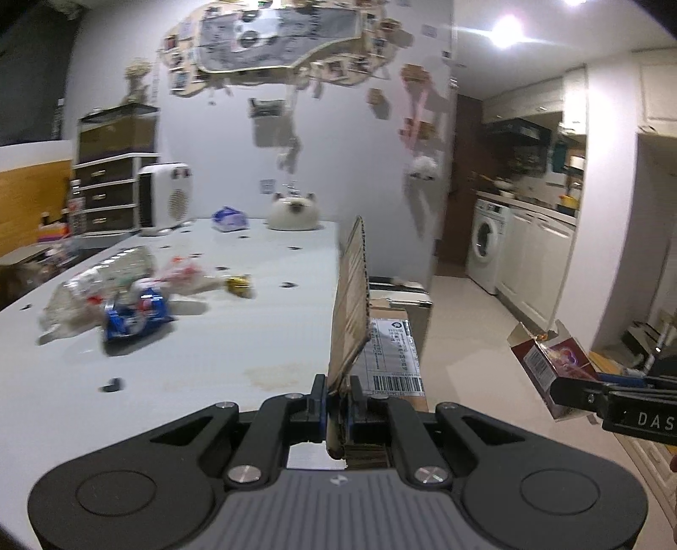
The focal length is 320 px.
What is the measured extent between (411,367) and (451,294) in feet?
8.54

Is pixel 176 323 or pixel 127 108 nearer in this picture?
pixel 176 323

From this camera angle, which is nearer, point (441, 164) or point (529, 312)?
point (441, 164)

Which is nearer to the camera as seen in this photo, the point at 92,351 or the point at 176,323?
the point at 92,351

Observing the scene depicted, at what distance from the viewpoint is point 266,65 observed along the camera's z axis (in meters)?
0.88

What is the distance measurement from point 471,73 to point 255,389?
115.65 inches

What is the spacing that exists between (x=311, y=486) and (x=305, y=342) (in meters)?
0.34

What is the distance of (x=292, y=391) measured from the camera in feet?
1.00

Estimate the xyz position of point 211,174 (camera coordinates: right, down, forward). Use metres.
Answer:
(-0.487, -0.520, 1.077)

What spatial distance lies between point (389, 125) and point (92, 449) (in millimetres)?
1204

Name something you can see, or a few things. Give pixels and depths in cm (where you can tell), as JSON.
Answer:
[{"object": "clear plastic bottle", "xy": [79, 291]}, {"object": "table", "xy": [211, 359], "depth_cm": 33.8}, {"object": "white heater", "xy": [165, 198], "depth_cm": 86.0}, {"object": "crushed blue can", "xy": [136, 317], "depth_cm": 34.0}, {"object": "cat-shaped holder", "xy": [292, 213], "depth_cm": 94.7}, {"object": "brown cardboard box", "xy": [351, 305]}]

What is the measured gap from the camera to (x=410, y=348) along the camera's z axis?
201 mm

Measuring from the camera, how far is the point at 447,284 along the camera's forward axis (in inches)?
111.69

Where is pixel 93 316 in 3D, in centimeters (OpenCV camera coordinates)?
(-37.0, 1.1, 37.5)

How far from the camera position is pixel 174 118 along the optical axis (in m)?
0.96

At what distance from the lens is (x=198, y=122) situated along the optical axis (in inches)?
38.67

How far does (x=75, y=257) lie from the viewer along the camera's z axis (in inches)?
31.46

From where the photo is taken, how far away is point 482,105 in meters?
2.61
